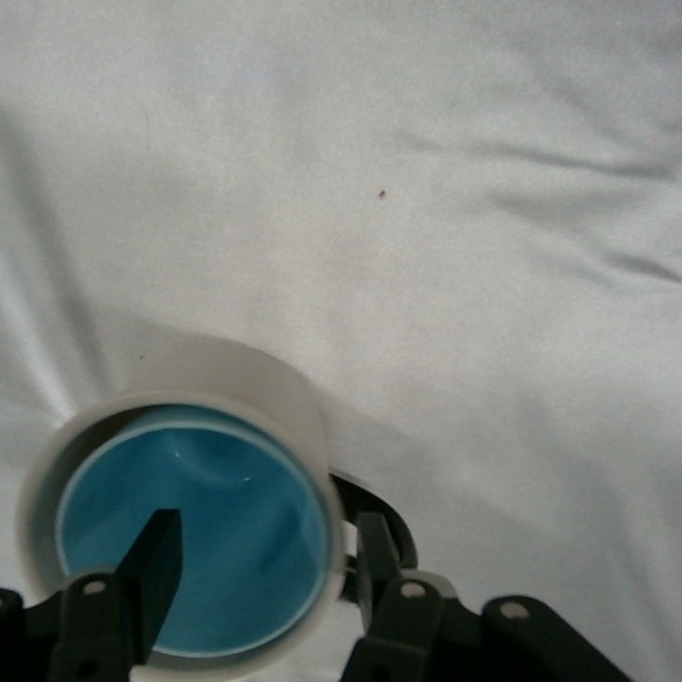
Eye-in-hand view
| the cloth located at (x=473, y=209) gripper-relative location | Right 78 mm; up 112 mm; forward 63 mm. |
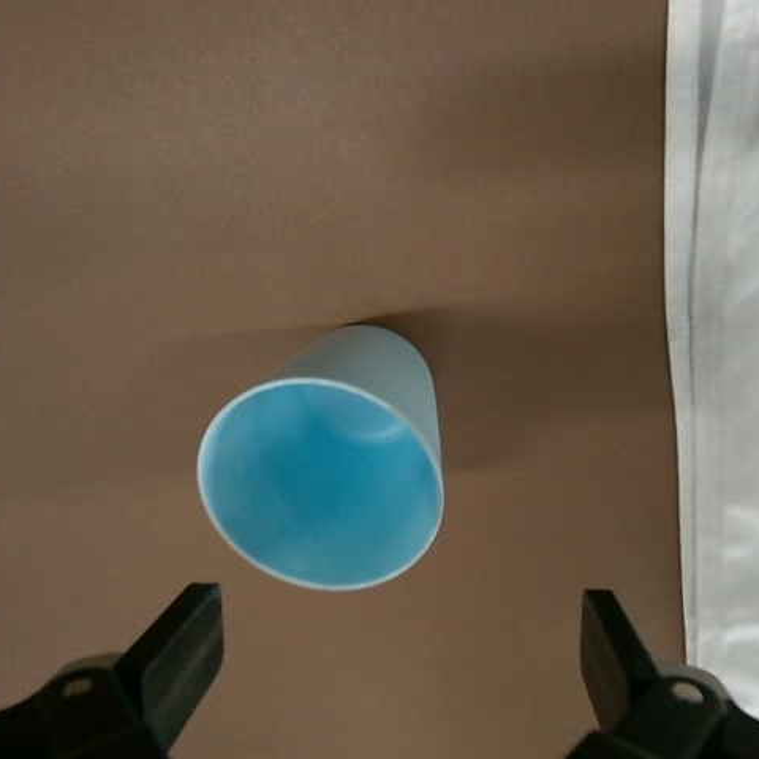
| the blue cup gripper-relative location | Left 38 mm; up 17 mm; forward 86 mm. |
